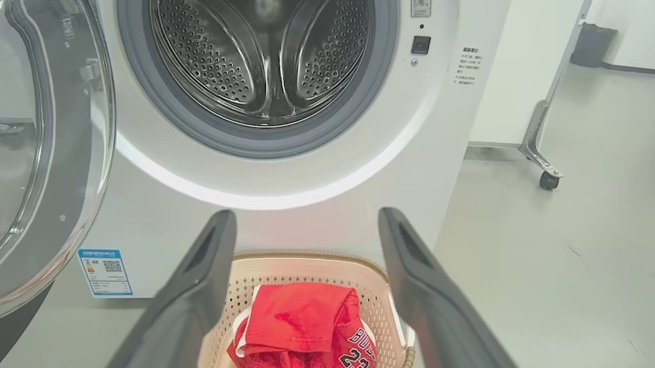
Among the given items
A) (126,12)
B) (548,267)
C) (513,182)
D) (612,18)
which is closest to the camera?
(126,12)

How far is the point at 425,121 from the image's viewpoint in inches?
18.47

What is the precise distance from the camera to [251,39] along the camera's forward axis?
1.615 feet

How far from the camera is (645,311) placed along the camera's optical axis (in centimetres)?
73.9

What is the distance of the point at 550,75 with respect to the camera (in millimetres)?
1111

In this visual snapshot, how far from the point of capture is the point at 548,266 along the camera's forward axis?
33.10 inches

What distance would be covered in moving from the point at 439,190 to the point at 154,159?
397 mm

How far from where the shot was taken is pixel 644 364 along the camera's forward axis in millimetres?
636

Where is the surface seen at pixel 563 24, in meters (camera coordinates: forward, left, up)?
(1.029, -0.658, 0.444)

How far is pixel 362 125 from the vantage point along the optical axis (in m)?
0.48

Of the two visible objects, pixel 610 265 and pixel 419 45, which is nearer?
pixel 419 45

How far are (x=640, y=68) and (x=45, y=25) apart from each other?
3554 mm

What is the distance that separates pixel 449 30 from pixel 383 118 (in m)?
0.12

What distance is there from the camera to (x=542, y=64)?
3.579ft

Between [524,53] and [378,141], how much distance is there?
0.83m

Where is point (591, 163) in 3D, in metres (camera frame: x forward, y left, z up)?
(1.293, -0.910, 0.071)

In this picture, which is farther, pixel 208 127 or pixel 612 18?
pixel 612 18

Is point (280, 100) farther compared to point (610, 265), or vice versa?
point (610, 265)

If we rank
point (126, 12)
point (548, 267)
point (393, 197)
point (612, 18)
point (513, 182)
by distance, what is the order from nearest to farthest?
point (126, 12), point (393, 197), point (548, 267), point (513, 182), point (612, 18)

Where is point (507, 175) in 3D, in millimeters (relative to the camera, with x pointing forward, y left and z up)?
(1185, -569, 27)

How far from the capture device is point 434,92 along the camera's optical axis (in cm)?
45.3

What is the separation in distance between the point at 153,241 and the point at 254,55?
31.1 centimetres

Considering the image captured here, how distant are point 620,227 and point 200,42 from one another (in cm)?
110.7
